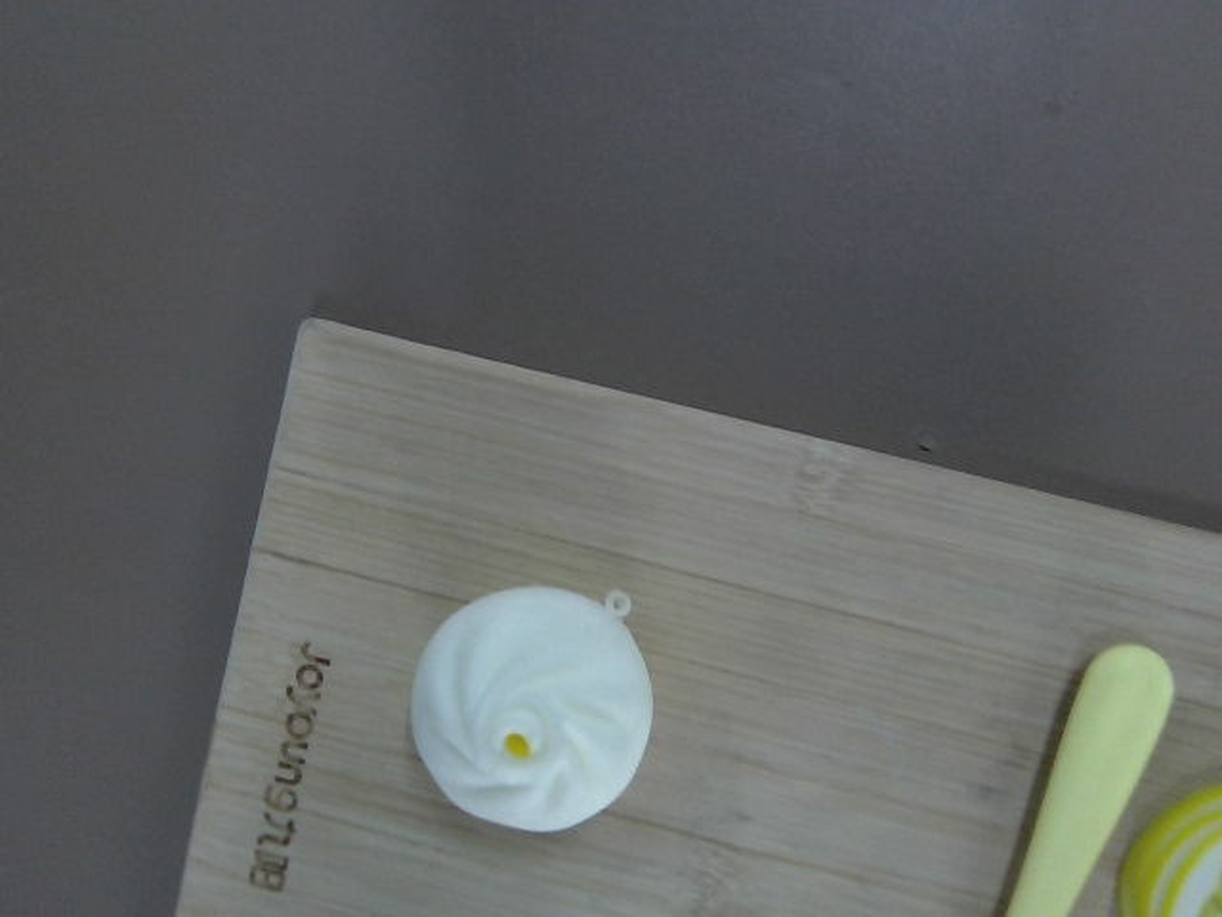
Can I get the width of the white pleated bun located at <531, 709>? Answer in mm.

58 millimetres

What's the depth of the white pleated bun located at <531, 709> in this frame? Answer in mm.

200 millimetres

